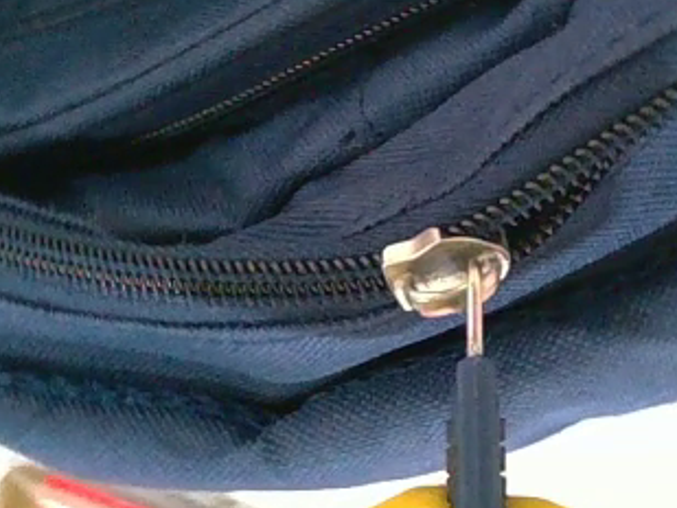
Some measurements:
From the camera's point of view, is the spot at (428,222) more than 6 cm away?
Yes
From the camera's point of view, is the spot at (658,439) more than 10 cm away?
Yes
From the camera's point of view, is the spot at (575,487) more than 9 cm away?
Yes
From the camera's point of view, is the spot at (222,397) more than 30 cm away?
No
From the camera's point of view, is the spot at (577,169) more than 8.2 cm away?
Yes
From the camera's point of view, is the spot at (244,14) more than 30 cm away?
No
